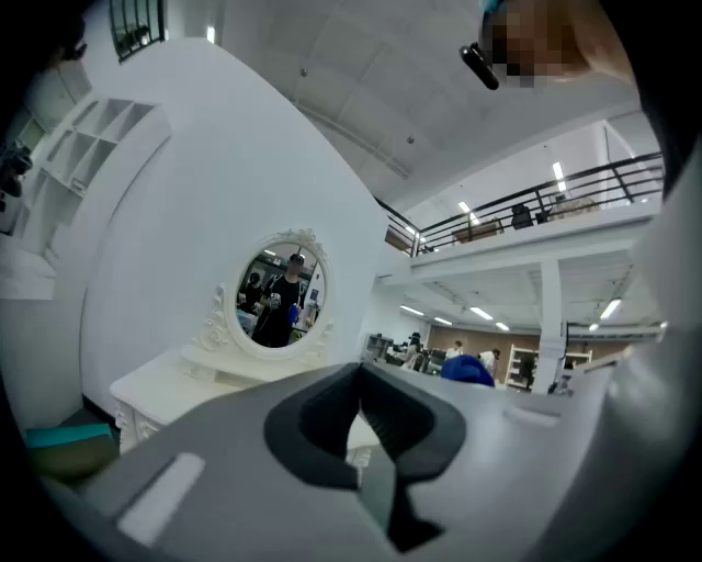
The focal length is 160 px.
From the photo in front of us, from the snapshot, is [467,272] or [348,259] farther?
[467,272]

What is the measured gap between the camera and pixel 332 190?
102.3 centimetres

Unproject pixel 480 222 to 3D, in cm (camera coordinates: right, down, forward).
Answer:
(234.9, -108.7, 257.1)

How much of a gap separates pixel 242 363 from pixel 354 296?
71.7 centimetres

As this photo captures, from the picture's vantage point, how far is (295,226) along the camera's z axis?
2.870 feet

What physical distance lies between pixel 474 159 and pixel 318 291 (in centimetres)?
426.6

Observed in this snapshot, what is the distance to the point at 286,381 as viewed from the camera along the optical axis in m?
0.08

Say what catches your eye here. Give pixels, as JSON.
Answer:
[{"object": "mirror", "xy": [279, 299]}]

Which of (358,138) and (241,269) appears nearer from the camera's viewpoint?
(241,269)

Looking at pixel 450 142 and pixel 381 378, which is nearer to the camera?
pixel 381 378

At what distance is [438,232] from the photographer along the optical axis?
3274 millimetres

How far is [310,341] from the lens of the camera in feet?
2.78

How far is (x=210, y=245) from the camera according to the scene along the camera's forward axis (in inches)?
25.60

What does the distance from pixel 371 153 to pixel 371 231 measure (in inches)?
168.43

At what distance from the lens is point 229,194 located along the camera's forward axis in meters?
0.71

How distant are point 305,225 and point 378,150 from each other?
448.2 centimetres

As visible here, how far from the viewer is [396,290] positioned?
446.2 cm

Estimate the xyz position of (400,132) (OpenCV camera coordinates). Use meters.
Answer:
(1.133, -3.673, 3.220)
